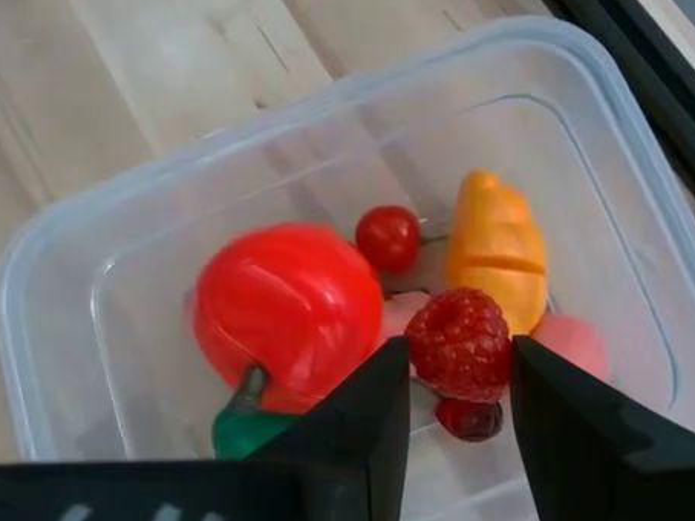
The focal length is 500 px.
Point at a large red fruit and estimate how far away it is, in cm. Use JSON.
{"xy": [287, 308], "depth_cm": 13.7}
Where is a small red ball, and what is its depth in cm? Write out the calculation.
Location: (388, 238)
Endpoints: (388, 206), (388, 273)
Span in the image = 273 − 206 = 67 px
Physical span ≈ 2.6 cm
Depth = focal length × physical span ÷ span in the image = 500 × 2.6 ÷ 67 = 19.4 cm
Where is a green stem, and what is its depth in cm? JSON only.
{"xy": [245, 428], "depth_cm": 16.2}
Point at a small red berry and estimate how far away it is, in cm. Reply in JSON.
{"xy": [458, 340], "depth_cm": 10.4}
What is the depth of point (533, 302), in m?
0.16
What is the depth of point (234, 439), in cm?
16.2
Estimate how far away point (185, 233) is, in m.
0.22
